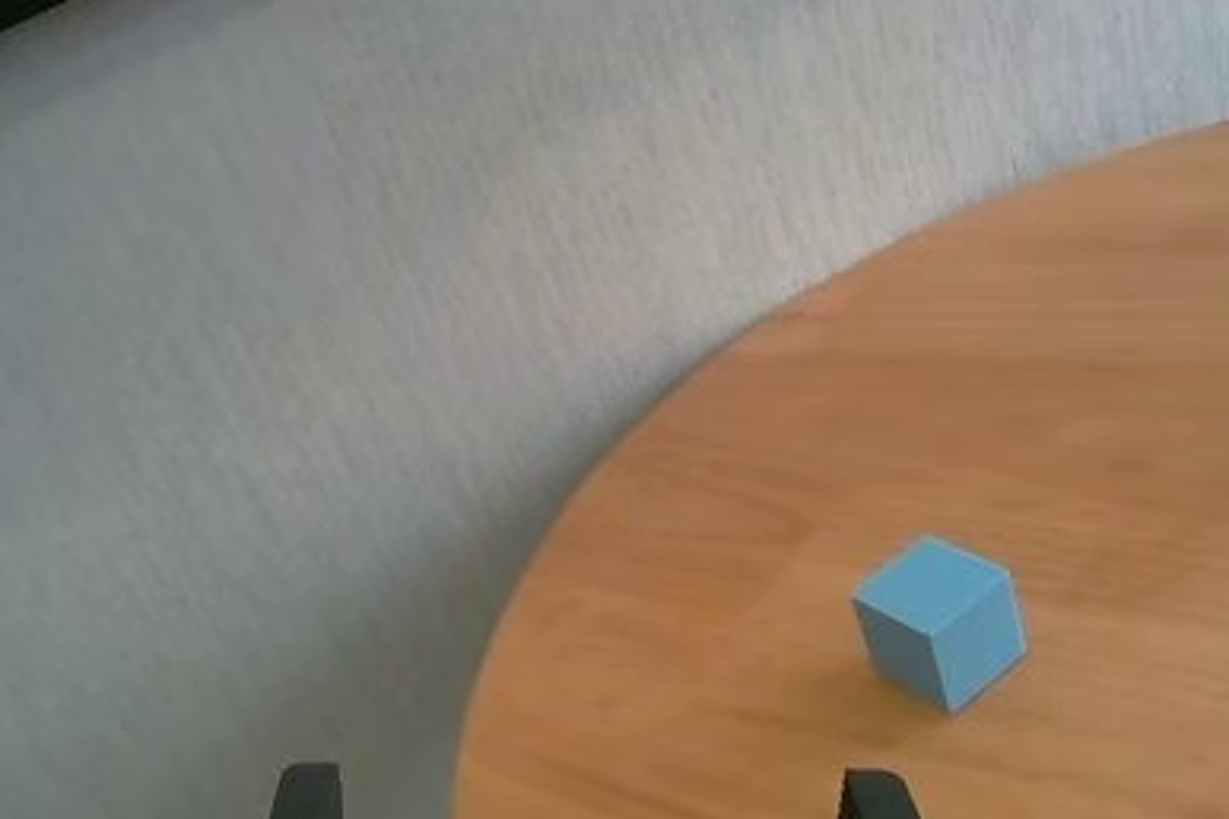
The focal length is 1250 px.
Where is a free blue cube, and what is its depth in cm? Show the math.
Position in the image: (941, 617)
Edges: (880, 671), (1005, 568)
Size in pixels = √((1005 − 880)² + (671 − 568)²) = 162 px
Actual size ≈ 4.5 cm
Depth = focal length × actual size ÷ size in pixels = 1250 × 4.5 ÷ 162 = 34.7 cm
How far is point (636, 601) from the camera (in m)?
0.432
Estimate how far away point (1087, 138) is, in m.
0.595
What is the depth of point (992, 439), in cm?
43.1
